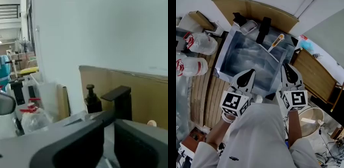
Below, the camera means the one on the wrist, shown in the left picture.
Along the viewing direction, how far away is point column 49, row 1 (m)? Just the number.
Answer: 1.096
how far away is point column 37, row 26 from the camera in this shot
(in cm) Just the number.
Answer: 171.9
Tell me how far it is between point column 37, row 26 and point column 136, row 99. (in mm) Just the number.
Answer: 1891
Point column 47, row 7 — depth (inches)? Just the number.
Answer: 46.1
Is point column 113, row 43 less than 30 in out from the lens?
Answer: yep
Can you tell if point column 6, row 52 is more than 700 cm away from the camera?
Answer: nope
